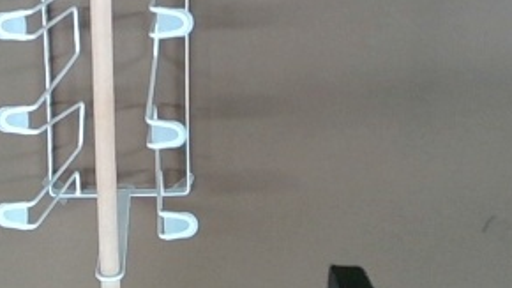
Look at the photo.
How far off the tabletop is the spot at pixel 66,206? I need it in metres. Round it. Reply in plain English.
Its height is 0.00 meters.

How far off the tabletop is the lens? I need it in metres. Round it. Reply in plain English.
The camera is at 0.62 meters.

